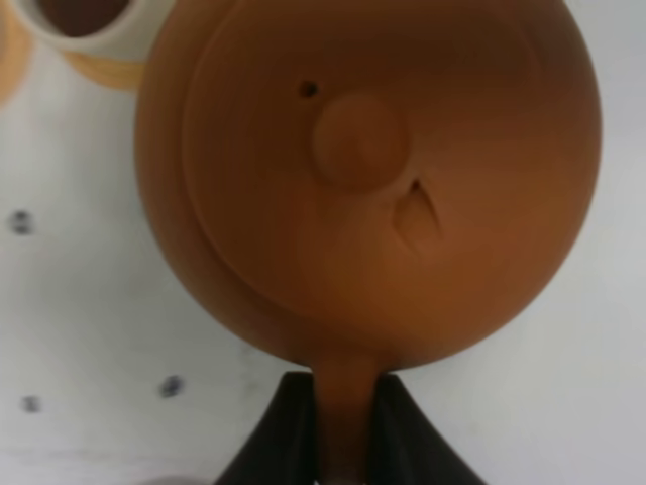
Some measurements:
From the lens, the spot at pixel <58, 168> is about 9.2 inches away.
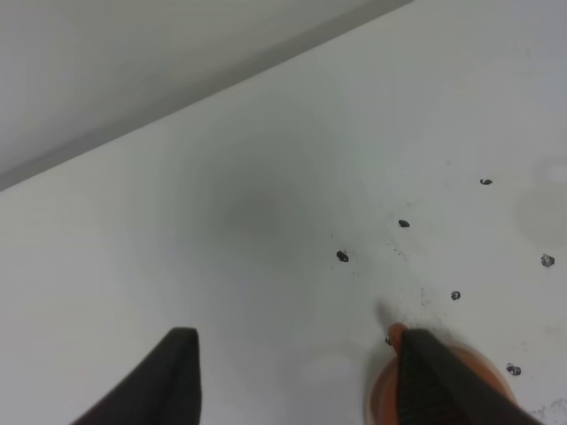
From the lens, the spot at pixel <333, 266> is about 17.4 inches away.
